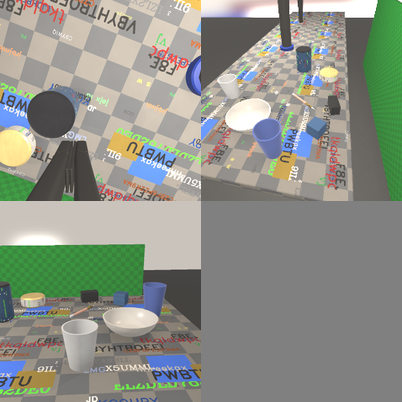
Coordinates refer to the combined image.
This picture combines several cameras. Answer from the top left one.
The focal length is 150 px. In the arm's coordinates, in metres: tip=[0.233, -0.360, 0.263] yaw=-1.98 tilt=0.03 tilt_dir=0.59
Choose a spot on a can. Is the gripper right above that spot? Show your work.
Can: pixel (53, 111)
Where the gripper would land: (83, 102)
Offset right in the image ≈ -0.040 m
Offset up in the image ≈ 0.007 m (measured parallel to the ground, though from here the point appears below the landing spot)
Image right, in the arm's axes = (cos(yaw), sin(yaw)) = (cos(-1.98), sin(-1.98)) = (-0.398, -0.917)
Image up, in the arm's axes = (-sin(yaw), cos(yaw)) = (0.917, -0.398)
Move = offset right × image right + offset up × image up = -0.040 × (-0.398, -0.917) + 0.007 × (0.917, -0.398) = (0.022, 0.034) m
Target = tip + move = (0.233, -0.360) + (0.022, 0.034) = (0.255, -0.326) m
Length of the move = √(0.022² + 0.034²) = 0.040 m
Lined up (within 0.02 m)? 0.040 ≥ 0.02, so no
